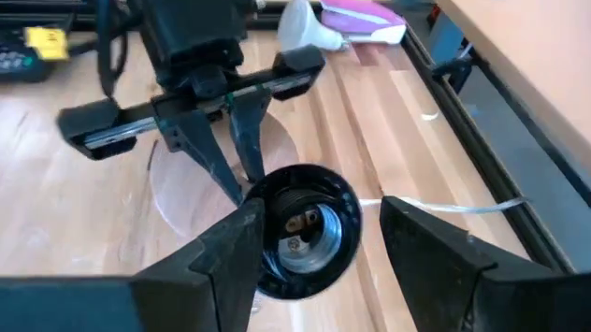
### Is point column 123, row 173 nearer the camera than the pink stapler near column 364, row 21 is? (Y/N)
Y

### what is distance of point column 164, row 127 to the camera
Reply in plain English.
18.8 centimeters.

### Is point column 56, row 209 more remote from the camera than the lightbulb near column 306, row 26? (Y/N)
N

